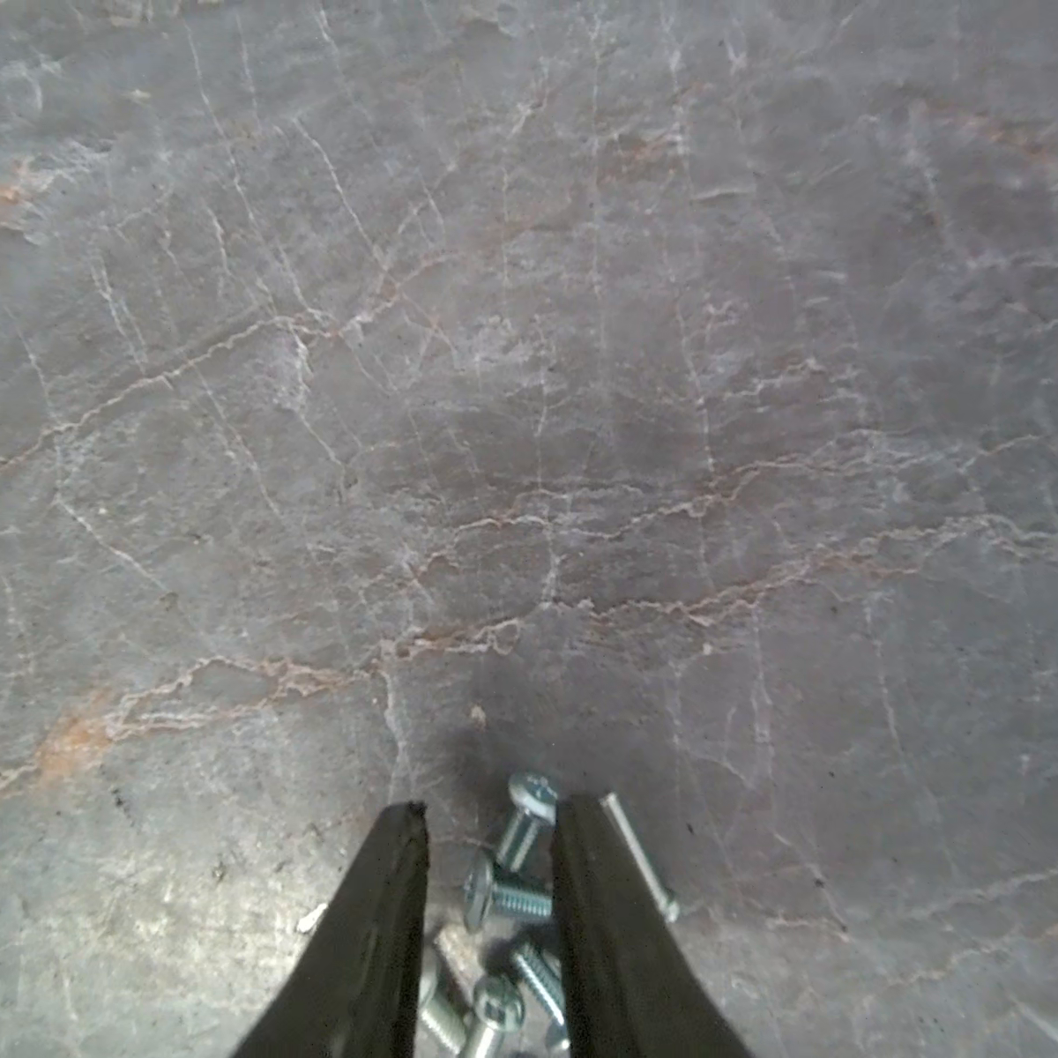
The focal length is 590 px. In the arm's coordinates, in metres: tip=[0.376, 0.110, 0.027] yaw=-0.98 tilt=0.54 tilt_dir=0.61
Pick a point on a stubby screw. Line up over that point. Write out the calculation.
Stubby screw: at (529, 787)
Going straight down, the gripper lands at: (494, 806)
Gap right in the image ≈ 0.007 m
Gap up in the image ≈ 0.003 m
Image right, in the arm's axes = (cos(yaw), sin(yaw)) = (cos(-0.98), sin(-0.98)) = (0.557, -0.830)
Image up, in the arm's axes = (-sin(yaw), cos(yaw)) = (0.830, 0.557)
Move = gap right × image right + gap up × image up = 0.007 × (0.557, -0.830) + 0.003 × (0.830, 0.557) = (0.006, -0.004) m
New position = tip + move = (0.376, 0.110) + (0.006, -0.004) = (0.382, 0.106) m
Length of the move = √(0.006² + (-0.004)²) = 0.007 m
Lined up before moving (within 0.02 m)? 0.007 < 0.02, so yes
